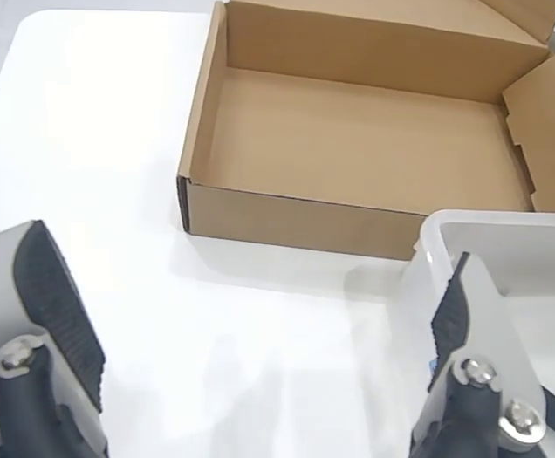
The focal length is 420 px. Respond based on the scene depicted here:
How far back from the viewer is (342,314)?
1.002ft

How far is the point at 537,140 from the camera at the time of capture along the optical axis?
0.40m

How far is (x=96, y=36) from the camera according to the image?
0.43m

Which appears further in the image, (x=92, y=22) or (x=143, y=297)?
(x=92, y=22)

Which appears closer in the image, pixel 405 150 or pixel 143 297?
pixel 143 297

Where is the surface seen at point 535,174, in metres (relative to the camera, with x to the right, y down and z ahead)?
(0.228, -0.049, 0.389)

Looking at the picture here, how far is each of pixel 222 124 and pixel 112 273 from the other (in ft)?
0.58

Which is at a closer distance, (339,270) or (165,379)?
(165,379)

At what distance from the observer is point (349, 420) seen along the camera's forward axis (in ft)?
0.87

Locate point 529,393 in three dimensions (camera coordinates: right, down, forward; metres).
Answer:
(0.051, 0.033, 0.088)

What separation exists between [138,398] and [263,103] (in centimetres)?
29.0

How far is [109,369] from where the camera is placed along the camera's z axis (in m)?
0.26

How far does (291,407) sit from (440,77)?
1.154 ft

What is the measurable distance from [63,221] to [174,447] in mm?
186

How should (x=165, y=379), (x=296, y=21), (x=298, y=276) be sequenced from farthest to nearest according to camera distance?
(x=296, y=21) → (x=298, y=276) → (x=165, y=379)

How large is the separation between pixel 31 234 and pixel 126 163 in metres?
0.27

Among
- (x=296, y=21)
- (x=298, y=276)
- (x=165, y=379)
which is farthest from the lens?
(x=296, y=21)

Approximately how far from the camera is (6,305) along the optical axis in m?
0.08

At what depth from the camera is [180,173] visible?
0.26 m

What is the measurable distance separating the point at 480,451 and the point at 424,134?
38.7 cm

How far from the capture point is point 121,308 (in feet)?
0.92

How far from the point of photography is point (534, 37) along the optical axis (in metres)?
0.43

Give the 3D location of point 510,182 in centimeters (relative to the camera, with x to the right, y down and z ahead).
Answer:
(21.4, -4.3, 40.4)
